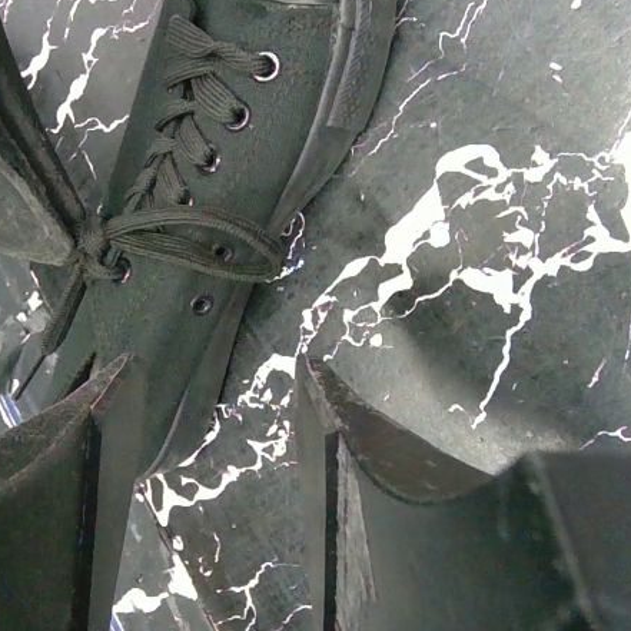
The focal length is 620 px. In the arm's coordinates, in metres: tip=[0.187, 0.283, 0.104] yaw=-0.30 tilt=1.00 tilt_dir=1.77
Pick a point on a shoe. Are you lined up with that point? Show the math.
Shoe: pixel (271, 45)
Where the gripper would land, going straight down: (373, 332)
Offset right in the picture ≈ -0.011 m
Offset up in the picture ≈ 0.091 m
Picture right, in the arm's axes = (cos(yaw), sin(yaw)) = (cos(-0.30), sin(-0.30)) = (0.955, -0.296)
Picture up, in the arm's axes = (-sin(yaw), cos(yaw)) = (0.296, 0.955)
Move = offset right * picture right + offset up * picture up = -0.011 * (0.955, -0.296) + 0.091 * (0.296, 0.955) = (0.016, 0.090) m
Goal = tip + move = (0.187, 0.283) + (0.016, 0.090) = (0.203, 0.373) m
Distance to move = sqrt(0.016^2 + 0.090^2) = 0.091 m
Lined up (within 0.02 m)? 0.091 >= 0.02, so no
